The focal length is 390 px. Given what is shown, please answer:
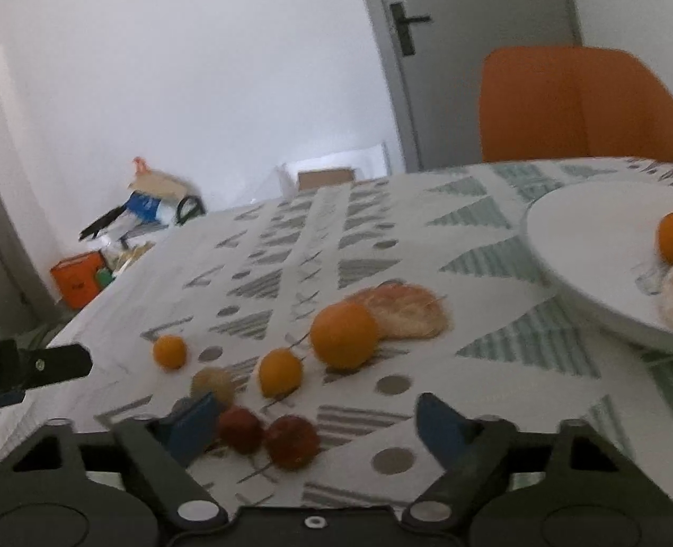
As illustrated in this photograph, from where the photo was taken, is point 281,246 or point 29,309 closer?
point 281,246

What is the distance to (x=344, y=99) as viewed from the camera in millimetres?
1586

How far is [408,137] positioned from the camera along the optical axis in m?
1.612

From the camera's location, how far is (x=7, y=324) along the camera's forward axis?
7.012ft

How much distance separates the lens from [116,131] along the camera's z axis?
178.4 centimetres

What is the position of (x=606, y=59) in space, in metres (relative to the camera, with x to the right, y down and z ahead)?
(0.555, -0.450, 0.580)

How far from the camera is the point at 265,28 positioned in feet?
4.806

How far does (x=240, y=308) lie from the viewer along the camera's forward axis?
304mm

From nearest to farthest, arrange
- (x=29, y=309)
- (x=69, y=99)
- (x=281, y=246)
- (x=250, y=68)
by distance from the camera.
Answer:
1. (x=281, y=246)
2. (x=250, y=68)
3. (x=69, y=99)
4. (x=29, y=309)

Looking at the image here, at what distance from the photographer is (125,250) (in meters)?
1.963

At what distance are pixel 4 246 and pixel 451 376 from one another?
2.964 meters

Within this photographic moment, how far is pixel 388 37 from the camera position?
1.406 metres

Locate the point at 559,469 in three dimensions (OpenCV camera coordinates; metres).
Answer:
(0.044, 0.037, 0.061)

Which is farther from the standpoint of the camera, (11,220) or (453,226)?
(11,220)

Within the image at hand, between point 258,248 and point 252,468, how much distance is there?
263 mm

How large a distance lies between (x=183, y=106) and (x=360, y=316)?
6.076 ft

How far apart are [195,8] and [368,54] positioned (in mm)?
824

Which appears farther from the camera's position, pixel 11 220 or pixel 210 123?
pixel 11 220

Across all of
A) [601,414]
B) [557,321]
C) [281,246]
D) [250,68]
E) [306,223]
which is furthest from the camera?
[250,68]

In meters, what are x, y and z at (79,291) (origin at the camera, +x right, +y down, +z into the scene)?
(-1.670, 0.091, 2.189)

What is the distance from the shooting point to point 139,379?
254mm

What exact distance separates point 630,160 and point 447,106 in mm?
1237

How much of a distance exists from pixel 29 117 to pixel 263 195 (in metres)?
1.713
